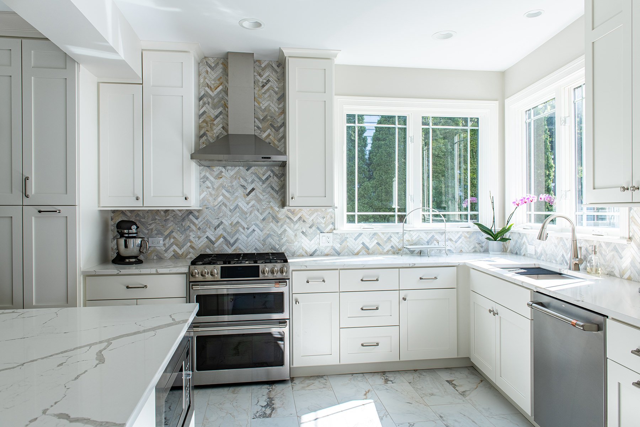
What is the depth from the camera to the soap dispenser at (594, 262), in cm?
239.8
